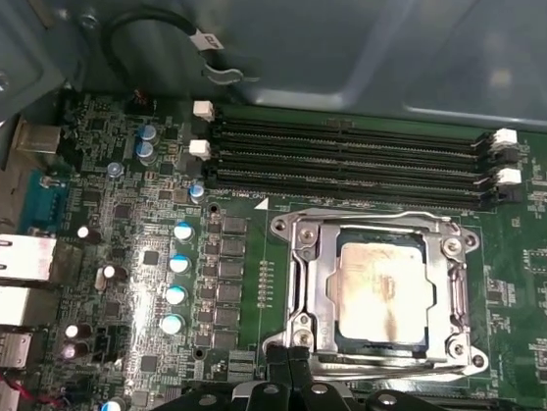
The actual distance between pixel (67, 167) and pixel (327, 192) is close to 12 centimetres.
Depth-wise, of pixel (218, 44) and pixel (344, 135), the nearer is pixel (218, 44).
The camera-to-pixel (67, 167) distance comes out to 18 centimetres.
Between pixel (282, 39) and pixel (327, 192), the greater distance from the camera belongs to pixel (327, 192).
